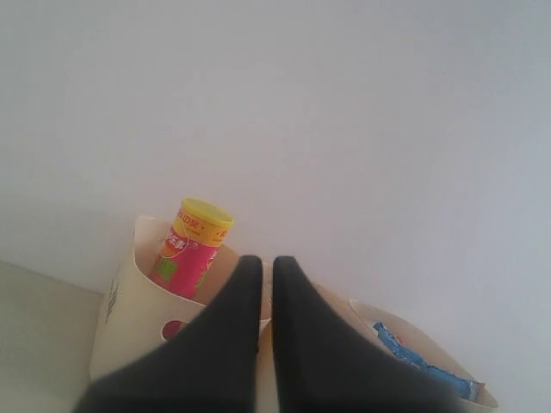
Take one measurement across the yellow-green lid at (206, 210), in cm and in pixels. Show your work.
Real span: about 6.3 cm
Edges: (183, 200), (232, 223)
Span in the image = sqrt((232 - 183)^2 + (223 - 200)^2) = 54 px
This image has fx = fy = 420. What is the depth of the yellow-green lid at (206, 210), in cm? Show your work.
Distance = focal length * real span / span in the image = 420 * 6.3 / 54 = 49.0 cm
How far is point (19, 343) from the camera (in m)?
0.48
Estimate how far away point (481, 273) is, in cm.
78.2
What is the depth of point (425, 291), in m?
0.79
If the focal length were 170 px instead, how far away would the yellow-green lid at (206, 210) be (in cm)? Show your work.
Distance = focal length * real span / span in the image = 170 * 6.3 / 54 = 19.8 cm
